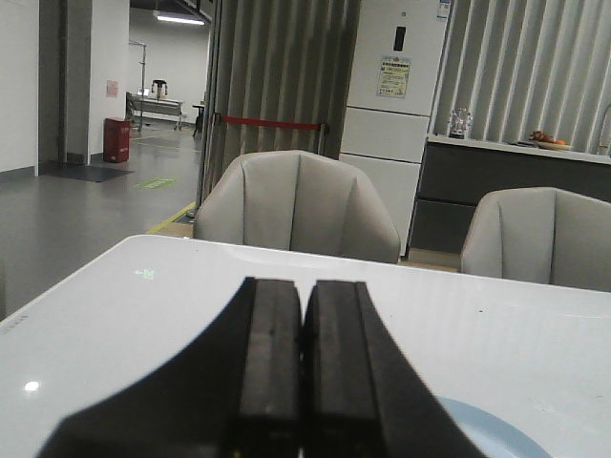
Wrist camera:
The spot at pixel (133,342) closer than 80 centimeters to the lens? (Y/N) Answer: Y
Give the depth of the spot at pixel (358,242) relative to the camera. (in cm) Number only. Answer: 114.5
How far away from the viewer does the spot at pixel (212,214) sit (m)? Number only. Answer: 1.087
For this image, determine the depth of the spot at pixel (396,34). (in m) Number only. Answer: 3.137
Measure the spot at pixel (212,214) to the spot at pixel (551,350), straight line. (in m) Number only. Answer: 0.731
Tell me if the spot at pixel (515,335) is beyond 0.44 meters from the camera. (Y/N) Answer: Y
